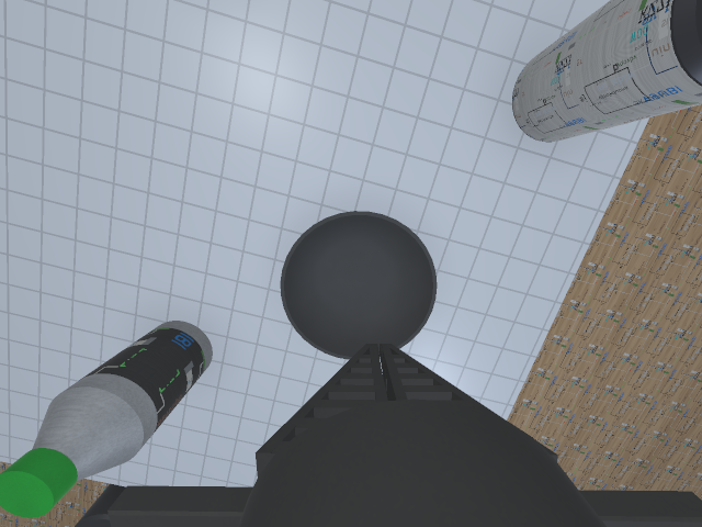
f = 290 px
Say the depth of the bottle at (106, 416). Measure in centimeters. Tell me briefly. 17.1 cm.
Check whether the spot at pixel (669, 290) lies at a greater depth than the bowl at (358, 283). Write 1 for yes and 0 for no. 1
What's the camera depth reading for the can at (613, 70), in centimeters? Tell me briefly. Roughly 13.9 cm.
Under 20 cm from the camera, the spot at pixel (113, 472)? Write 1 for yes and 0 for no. 0
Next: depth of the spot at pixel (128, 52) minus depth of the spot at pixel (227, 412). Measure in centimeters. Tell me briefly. Around -7.5 cm, I think.
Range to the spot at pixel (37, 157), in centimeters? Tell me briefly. Roughly 23.4 cm.
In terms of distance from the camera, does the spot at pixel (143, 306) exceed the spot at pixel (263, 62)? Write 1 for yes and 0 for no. 1
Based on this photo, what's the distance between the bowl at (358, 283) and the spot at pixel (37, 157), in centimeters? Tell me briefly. approx 28.3 cm
